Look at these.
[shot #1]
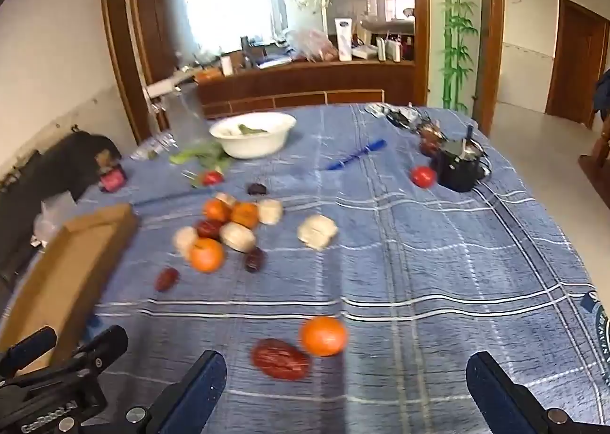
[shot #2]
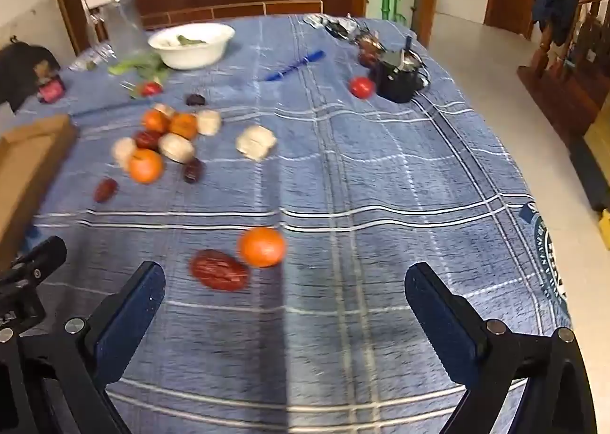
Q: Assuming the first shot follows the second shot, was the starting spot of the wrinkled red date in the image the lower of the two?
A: no
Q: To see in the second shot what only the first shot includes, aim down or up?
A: up
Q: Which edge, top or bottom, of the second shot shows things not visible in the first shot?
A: bottom
